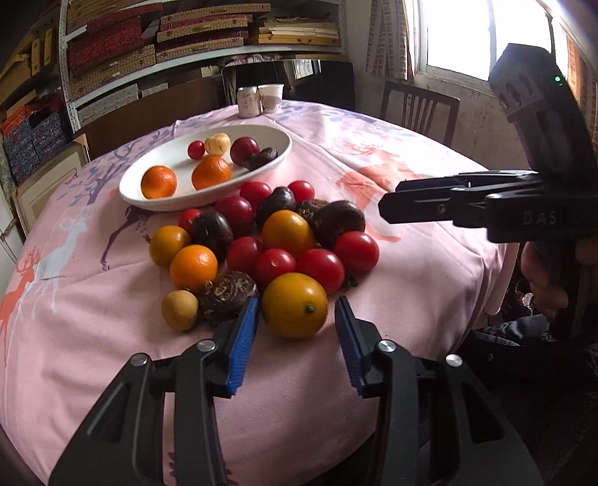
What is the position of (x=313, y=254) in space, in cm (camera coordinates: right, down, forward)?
(1.1, 0.5, 14.6)

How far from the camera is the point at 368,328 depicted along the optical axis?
0.090m

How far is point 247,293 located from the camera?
0.133 meters

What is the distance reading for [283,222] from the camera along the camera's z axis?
0.163m

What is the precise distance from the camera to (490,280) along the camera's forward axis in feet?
0.486

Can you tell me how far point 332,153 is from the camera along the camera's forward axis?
33.6 cm

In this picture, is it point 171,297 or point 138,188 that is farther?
point 138,188

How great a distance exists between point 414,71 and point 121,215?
167.3 cm

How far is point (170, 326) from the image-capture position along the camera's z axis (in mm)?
127

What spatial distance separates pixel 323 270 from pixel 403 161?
280mm

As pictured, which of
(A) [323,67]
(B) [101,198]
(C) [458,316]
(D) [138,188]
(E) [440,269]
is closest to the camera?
(C) [458,316]

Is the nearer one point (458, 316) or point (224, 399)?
point (224, 399)

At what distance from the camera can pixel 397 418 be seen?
0.140 ft

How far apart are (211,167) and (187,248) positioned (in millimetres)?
113

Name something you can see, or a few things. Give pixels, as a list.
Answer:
- plate (149,196)

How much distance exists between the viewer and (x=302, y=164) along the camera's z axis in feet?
1.013

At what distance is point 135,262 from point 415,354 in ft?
0.792

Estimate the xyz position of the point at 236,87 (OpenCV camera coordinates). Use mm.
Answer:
(-338, -901, 1052)
